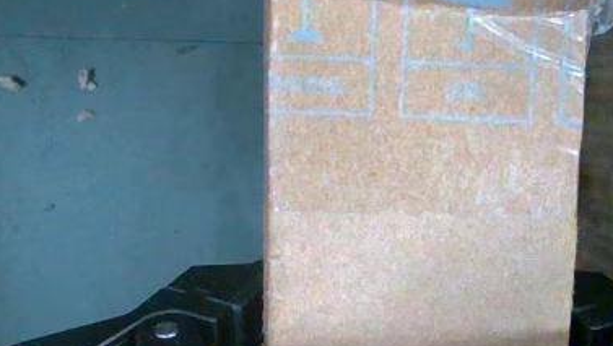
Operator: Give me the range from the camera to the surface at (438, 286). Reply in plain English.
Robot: Looks like 118 mm.
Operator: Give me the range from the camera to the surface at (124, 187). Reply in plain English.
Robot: Looks like 345 mm.
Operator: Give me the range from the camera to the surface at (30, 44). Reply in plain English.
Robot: Looks like 335 mm.
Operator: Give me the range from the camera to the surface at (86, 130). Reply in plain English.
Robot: Looks like 341 mm.
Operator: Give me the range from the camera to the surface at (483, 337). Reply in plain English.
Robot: Looks like 119 mm.
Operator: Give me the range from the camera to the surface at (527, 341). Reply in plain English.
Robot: Looks like 119 mm.
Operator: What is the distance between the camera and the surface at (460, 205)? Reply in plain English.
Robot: Estimated at 118 mm.
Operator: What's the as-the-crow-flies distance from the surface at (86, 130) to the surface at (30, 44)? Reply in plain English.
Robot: Around 46 mm, point to point.
